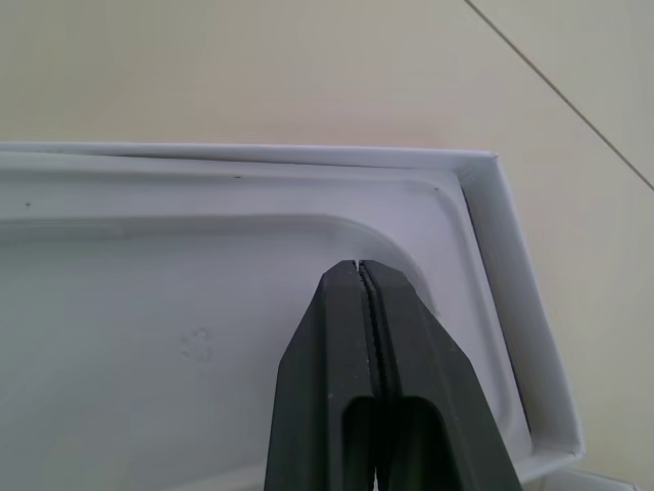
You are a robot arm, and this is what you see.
Compute the depth of the surface at [236, 242] in camera coordinates.
about 10.0 cm

Which of the surface at [353, 335] and the surface at [250, 211] is at the greater distance from the camera?
the surface at [250, 211]

Say the depth of the surface at [514, 291].
about 11.9 cm

Between the surface at [309, 207] and the surface at [289, 378], which is further from where the shot was taken?
the surface at [309, 207]

The surface at [514, 291] is how far from the surface at [427, 270]?
about 2.9 cm

